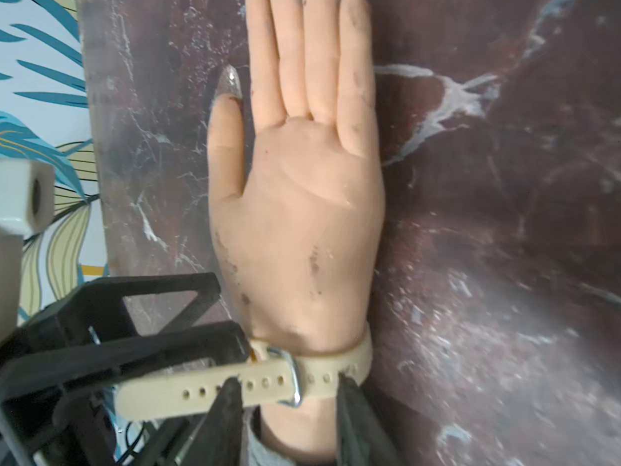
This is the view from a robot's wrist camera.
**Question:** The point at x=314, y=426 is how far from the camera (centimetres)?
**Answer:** 13.5 centimetres.

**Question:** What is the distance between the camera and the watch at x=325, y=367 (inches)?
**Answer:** 5.1 inches.

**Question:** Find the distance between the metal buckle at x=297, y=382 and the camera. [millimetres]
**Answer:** 125 millimetres.

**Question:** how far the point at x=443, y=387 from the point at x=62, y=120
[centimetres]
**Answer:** 64.9 centimetres.

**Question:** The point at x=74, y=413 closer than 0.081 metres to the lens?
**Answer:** No.

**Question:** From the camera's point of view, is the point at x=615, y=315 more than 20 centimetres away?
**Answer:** No.

